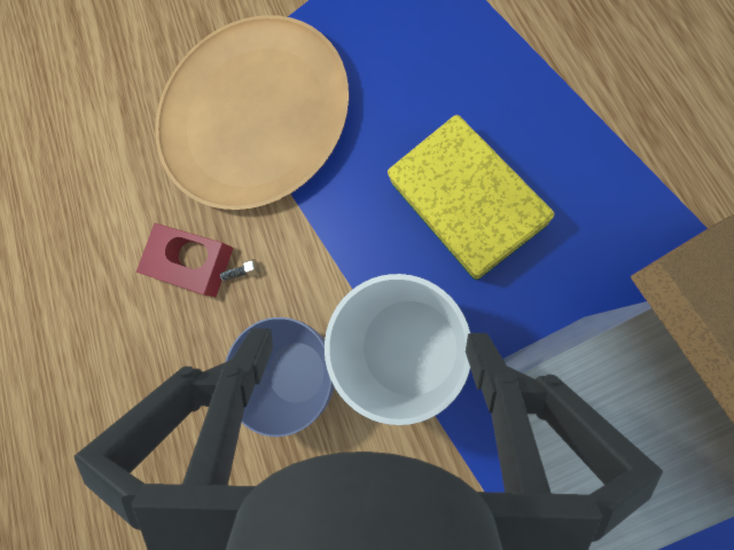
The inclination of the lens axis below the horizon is 74 deg.
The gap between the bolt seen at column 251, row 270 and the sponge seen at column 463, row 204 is 132 mm.
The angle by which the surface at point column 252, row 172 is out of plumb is 90 deg.
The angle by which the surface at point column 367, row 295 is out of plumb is 3 deg.
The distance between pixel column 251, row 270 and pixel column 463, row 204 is 179 mm.
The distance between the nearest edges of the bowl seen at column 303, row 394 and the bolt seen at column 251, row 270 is 54 mm.
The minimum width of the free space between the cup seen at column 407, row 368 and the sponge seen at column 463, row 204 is 29 mm.
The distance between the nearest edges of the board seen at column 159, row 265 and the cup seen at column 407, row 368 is 131 mm.
